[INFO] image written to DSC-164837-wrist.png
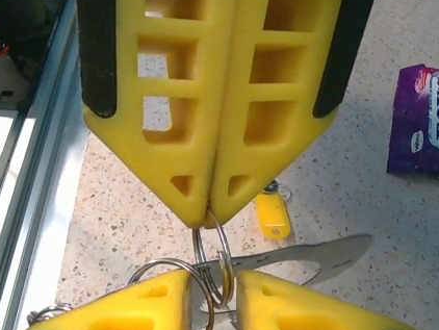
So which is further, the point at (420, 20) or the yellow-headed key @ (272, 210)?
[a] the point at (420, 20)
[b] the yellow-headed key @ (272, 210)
a
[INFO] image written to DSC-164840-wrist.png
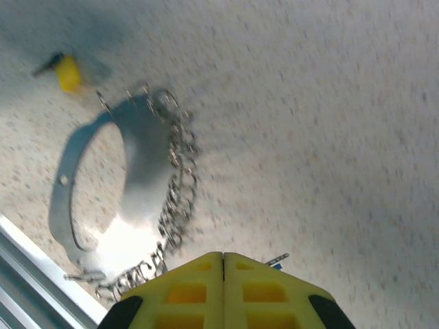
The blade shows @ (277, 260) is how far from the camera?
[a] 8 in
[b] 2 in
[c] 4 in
a
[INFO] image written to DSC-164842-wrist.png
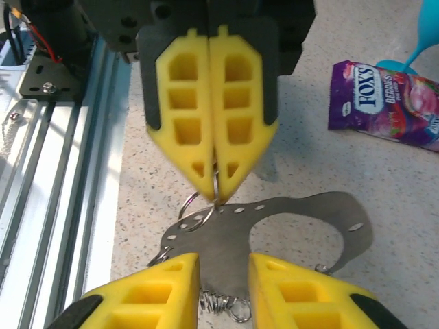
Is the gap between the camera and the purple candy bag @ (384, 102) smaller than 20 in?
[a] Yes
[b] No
a
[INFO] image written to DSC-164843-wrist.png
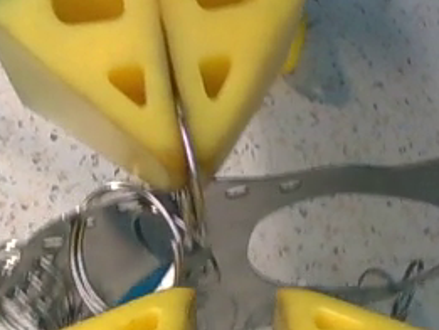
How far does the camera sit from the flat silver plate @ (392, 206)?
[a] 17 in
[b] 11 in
b
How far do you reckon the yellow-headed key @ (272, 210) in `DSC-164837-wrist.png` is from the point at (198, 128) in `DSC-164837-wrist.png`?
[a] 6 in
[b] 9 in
b
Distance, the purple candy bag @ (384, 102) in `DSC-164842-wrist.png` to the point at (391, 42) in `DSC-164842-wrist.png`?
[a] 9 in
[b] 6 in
a
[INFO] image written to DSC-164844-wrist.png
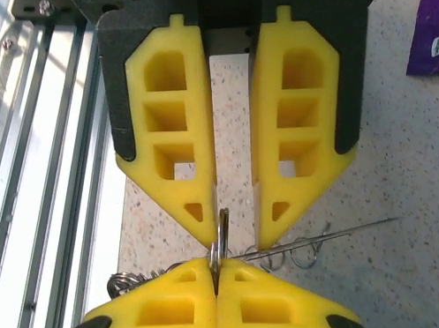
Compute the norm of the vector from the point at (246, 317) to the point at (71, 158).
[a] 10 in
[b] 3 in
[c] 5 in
a
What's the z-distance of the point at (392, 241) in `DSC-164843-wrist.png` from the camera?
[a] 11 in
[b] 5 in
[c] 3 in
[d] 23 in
a
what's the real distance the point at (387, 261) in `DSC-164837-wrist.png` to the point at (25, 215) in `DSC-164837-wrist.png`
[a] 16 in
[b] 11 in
b
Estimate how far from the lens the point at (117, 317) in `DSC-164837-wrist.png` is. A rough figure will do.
3 in
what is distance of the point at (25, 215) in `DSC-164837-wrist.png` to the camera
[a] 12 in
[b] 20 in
a
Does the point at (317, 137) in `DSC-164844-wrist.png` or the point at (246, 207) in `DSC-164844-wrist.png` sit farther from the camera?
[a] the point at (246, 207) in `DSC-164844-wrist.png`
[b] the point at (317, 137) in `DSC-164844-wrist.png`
a
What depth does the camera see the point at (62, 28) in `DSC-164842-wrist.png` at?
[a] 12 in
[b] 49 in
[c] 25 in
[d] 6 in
a
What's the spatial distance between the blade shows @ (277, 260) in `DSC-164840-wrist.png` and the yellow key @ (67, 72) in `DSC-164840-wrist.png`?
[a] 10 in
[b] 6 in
a
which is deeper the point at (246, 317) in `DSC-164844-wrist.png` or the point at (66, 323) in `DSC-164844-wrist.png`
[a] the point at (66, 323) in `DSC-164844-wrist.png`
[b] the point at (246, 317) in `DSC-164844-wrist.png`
a
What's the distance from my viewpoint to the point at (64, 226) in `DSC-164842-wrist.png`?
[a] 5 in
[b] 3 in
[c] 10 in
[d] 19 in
c
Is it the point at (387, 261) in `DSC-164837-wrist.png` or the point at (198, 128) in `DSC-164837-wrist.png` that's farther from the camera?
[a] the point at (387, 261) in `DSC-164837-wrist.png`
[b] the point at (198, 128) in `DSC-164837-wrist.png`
a
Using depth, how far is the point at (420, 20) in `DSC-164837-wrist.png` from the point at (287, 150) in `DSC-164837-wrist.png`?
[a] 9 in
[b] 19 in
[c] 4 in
b
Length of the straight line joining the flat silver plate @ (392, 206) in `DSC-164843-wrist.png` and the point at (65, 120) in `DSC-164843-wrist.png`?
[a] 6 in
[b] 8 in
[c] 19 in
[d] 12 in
b
